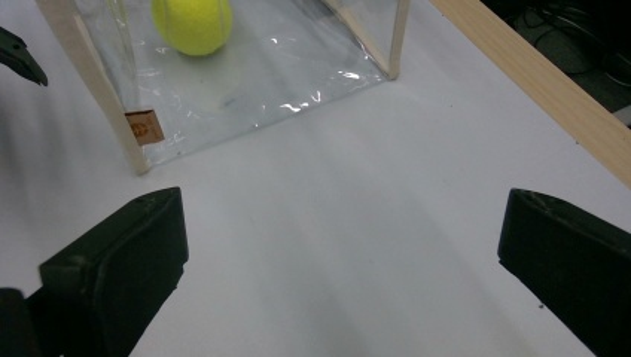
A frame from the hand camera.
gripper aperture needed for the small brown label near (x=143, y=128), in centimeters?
1.8 cm.
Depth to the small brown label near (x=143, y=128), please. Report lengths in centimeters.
21.8 cm.
